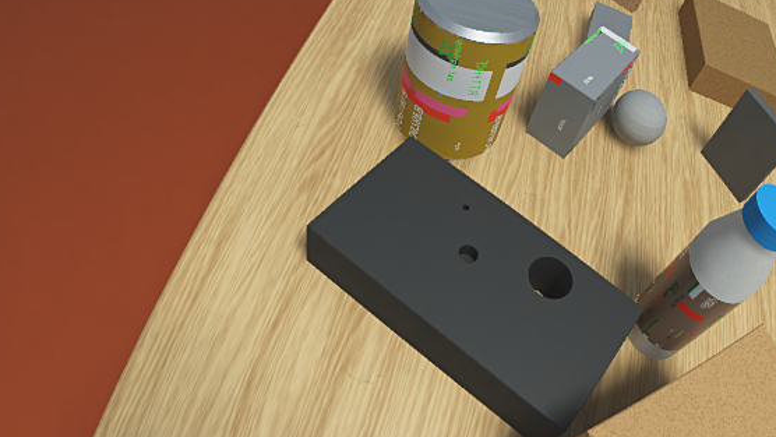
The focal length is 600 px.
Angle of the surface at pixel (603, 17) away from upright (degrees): 90 deg
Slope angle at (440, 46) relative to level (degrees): 90 deg
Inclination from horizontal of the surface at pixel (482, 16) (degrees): 0 deg
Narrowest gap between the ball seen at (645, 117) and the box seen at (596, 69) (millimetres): 4 millimeters
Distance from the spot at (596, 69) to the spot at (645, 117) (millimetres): 55 millimeters
